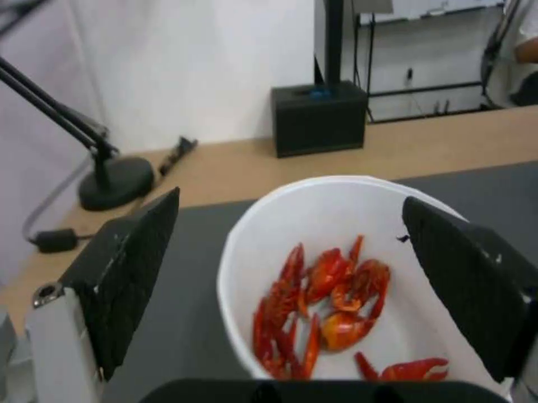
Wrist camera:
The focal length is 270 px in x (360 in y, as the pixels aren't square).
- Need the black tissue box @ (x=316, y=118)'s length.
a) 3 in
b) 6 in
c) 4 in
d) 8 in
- d
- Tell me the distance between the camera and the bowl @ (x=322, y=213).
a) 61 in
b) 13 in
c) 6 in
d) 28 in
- b
